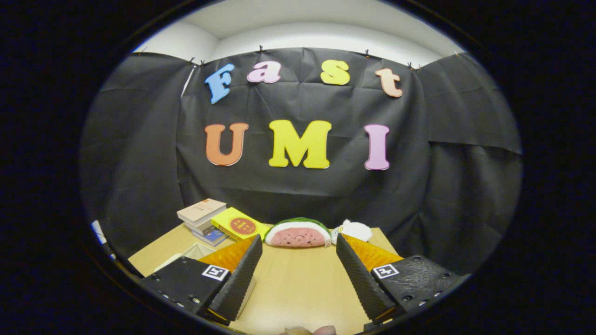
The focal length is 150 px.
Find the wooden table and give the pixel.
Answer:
(298, 284)

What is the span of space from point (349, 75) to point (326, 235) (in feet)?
3.560

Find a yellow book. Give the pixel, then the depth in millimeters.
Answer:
(238, 224), 610 millimeters

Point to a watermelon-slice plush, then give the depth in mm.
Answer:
(298,234), 577 mm

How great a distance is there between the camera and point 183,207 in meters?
0.857

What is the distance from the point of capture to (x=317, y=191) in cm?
86.5

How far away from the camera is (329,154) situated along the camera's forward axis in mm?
841

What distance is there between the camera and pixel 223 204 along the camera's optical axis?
73.0cm

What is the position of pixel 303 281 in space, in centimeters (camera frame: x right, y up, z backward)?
(0.5, -43.1, -36.8)

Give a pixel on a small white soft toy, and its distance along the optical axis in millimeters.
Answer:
(355, 230), 567 millimeters

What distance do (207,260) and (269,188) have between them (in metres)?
0.815

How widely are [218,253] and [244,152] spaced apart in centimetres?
86.2

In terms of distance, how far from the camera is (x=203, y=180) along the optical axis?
2.882 ft

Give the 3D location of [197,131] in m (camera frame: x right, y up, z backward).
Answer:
(-0.764, 0.328, -0.862)

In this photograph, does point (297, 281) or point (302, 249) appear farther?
point (302, 249)

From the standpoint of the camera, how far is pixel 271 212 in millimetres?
890

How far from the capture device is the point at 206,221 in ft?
1.853

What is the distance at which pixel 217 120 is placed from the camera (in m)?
0.871

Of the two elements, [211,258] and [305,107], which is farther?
[305,107]

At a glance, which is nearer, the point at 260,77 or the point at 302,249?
the point at 302,249

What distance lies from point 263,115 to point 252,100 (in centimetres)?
15.9
